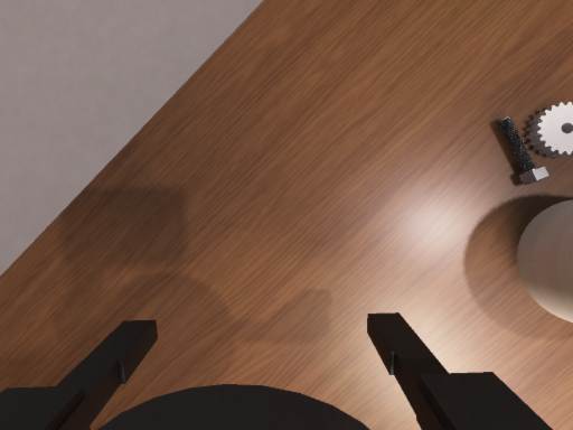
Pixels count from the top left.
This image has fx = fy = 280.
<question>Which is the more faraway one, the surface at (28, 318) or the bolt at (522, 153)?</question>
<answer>the surface at (28, 318)</answer>
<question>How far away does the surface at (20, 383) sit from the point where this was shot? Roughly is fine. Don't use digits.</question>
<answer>two hundred twenty-seven millimetres</answer>
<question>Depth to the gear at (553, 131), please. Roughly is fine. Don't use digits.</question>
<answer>one hundred seventy millimetres</answer>
